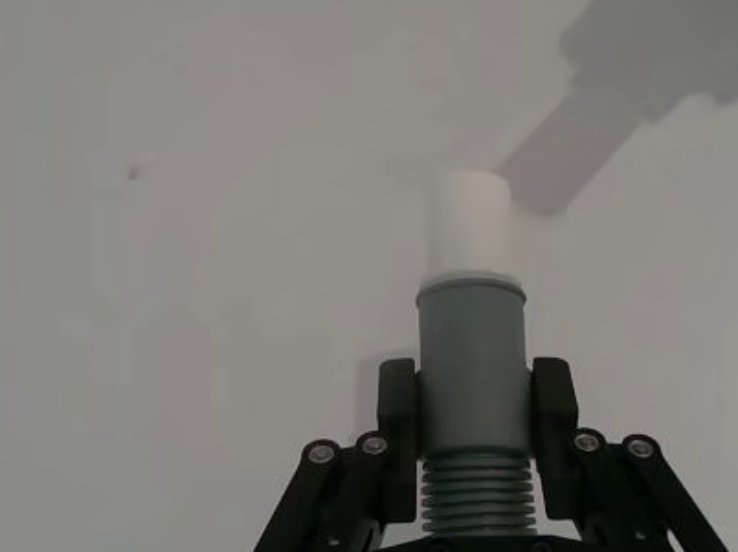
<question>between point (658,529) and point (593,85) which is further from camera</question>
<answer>Point (593,85).</answer>
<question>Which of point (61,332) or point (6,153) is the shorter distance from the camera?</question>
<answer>point (61,332)</answer>
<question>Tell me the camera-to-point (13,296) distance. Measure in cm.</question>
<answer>It's roughly 29.5 centimeters from the lens.</answer>
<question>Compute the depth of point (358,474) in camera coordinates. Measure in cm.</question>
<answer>The depth is 14.1 centimeters.</answer>
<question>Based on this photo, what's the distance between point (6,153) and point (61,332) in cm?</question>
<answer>My estimate is 9.4 centimeters.</answer>
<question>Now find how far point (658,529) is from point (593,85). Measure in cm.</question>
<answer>About 20.0 centimeters apart.</answer>
